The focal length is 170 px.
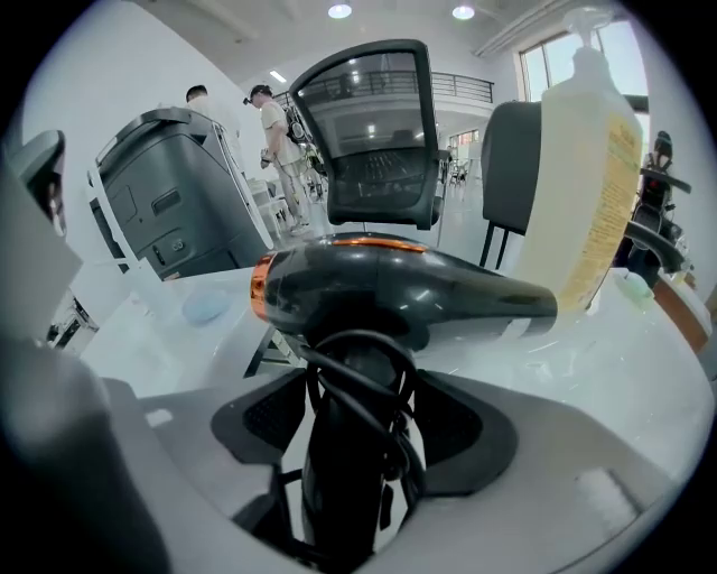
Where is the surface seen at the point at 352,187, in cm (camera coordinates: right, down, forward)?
(-3.0, -40.8, 64.2)

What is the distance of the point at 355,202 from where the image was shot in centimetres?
66.2

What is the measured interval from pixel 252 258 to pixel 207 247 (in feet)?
0.855

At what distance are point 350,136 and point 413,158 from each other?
0.799 ft

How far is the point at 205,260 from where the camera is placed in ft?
1.714

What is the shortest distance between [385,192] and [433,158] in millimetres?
205

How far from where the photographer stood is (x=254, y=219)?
0.843 meters

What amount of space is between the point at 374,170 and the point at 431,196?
235 millimetres

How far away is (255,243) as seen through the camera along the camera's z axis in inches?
32.60

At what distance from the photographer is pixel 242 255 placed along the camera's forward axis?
687mm

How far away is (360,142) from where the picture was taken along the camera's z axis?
0.502 m

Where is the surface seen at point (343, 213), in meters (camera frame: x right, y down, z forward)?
(-0.071, -0.320, 0.707)

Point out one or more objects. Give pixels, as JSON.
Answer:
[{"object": "dryer", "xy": [402, 292]}, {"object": "bottle", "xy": [583, 167]}]

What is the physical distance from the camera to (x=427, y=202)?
0.526 m

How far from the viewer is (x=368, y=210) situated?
646 mm
